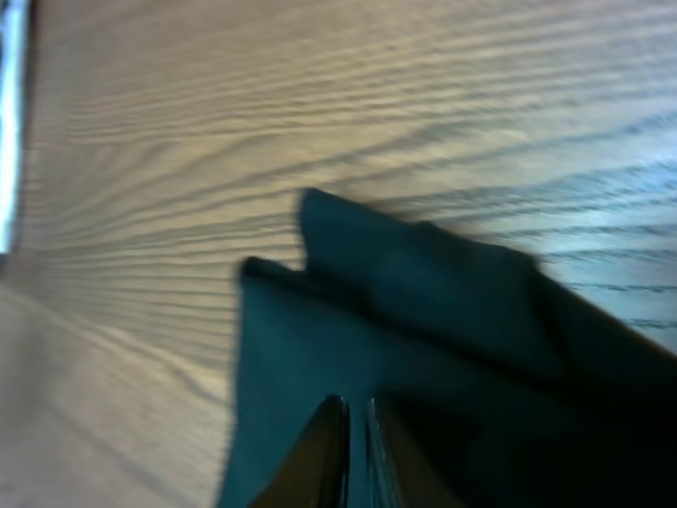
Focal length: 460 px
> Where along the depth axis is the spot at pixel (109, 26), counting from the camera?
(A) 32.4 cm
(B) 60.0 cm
(A) 32.4 cm
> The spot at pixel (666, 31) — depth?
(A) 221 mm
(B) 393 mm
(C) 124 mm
(C) 124 mm
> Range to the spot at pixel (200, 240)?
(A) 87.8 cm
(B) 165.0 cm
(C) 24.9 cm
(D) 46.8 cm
(C) 24.9 cm
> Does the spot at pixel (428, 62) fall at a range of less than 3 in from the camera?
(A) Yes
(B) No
(B) No
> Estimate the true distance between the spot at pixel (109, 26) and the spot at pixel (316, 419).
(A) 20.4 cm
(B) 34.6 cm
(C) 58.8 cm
(B) 34.6 cm
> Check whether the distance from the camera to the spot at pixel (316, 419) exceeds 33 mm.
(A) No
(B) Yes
(B) Yes
